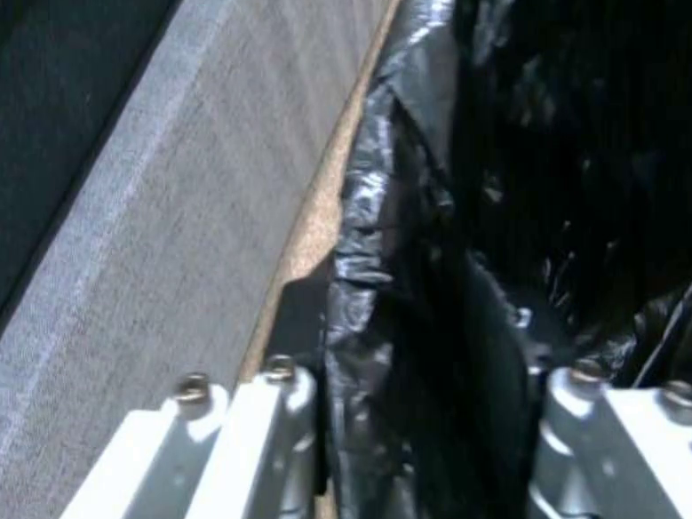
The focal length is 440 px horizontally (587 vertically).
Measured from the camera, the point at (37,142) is 238 millimeters away.
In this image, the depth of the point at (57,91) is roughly 243 millimeters.
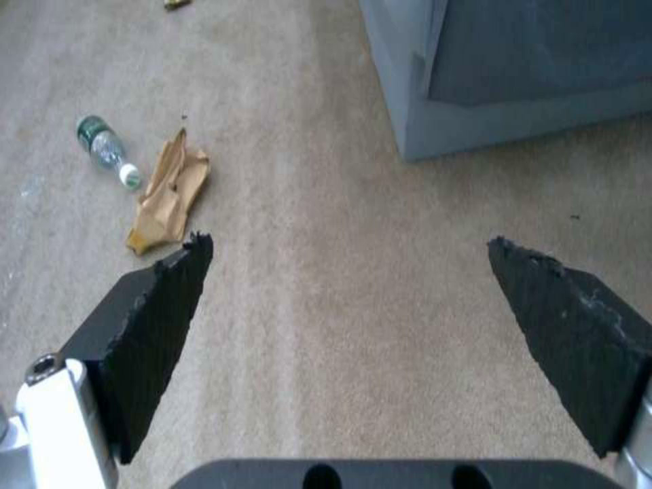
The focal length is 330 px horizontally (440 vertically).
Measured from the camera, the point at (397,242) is 526 millimeters away.
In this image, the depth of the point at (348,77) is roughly 708 millimeters.
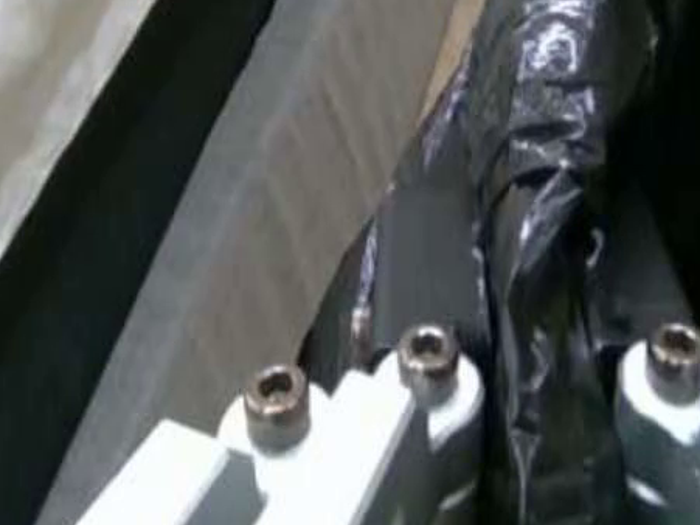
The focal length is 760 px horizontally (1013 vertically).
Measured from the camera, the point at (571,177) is 100 millimeters away.
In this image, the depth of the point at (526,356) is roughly 94 millimeters.
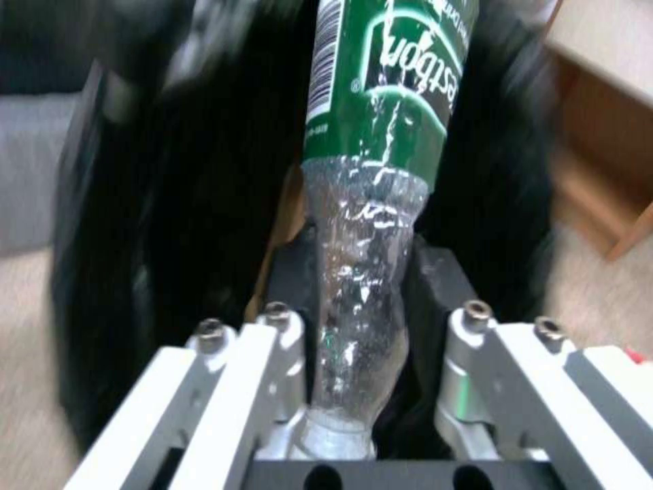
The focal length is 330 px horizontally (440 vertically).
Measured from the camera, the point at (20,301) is 483 millimeters away.
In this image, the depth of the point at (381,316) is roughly 110 millimeters.
